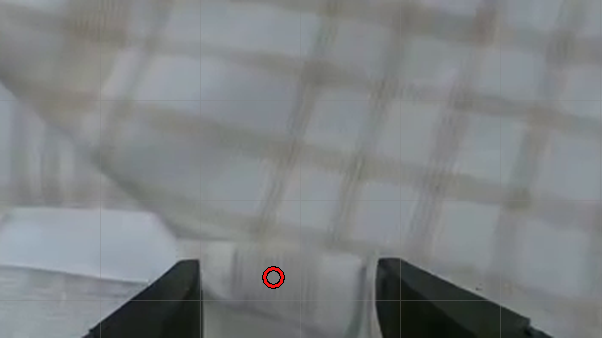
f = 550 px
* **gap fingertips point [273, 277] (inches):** 1
